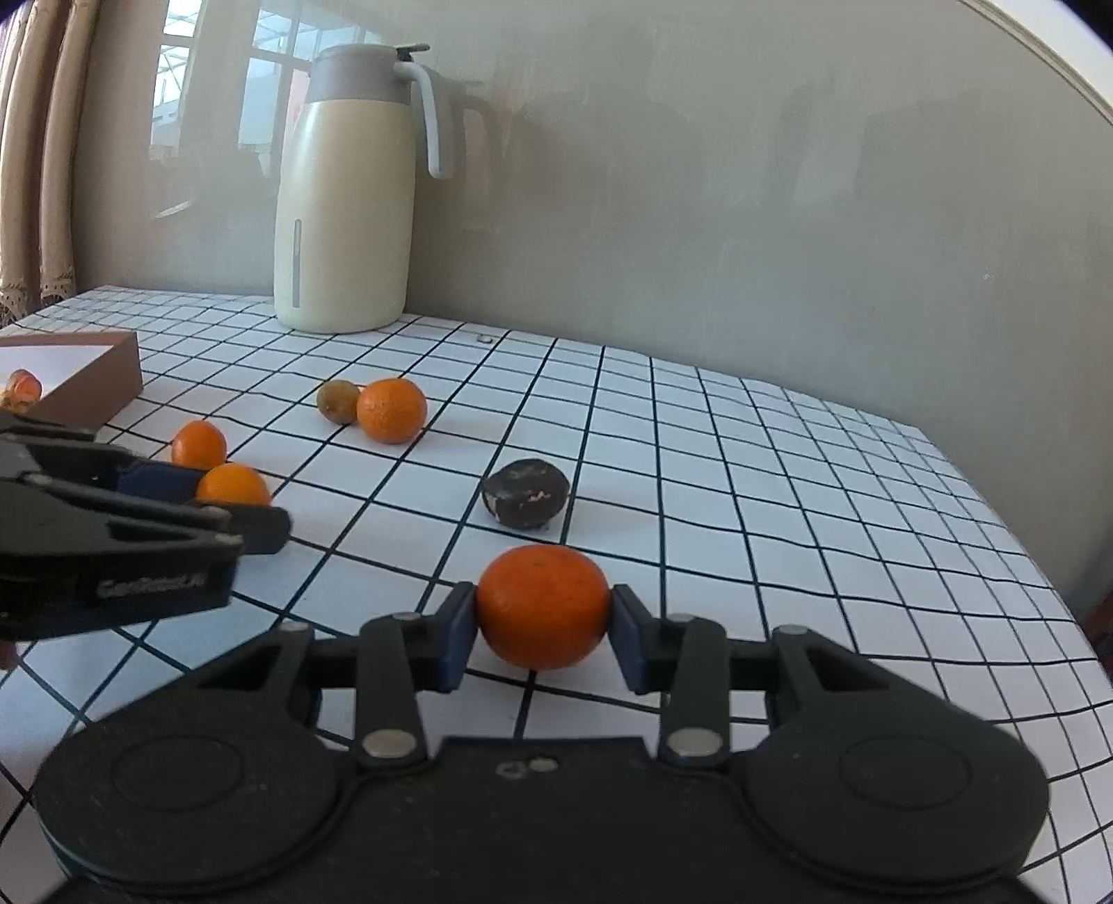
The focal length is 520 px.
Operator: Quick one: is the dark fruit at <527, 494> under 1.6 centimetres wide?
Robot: no
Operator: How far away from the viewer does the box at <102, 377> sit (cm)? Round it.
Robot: 24 centimetres
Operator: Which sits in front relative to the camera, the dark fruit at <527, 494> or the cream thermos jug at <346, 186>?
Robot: the dark fruit
